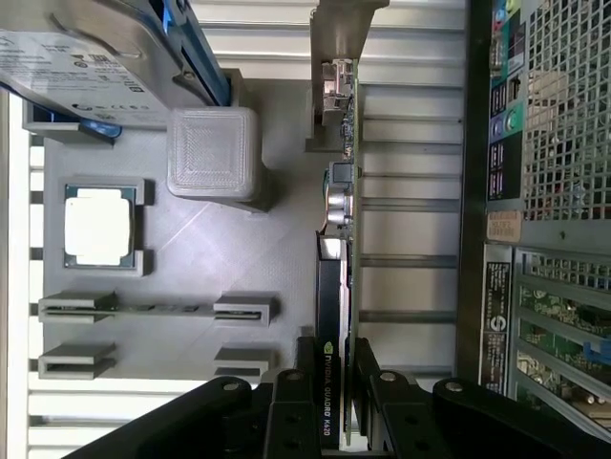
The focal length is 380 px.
> Could you figure out which of the holder tray near [192, 277] and the silver end bracket near [329, 57] is farther away?
the holder tray
> Estimate the distance between the camera and the thin green card near [350, 191].
152 millimetres
> Of the two, the CPU chip near [96, 225] and the black cooler near [329, 288], which one is farther back?
the CPU chip
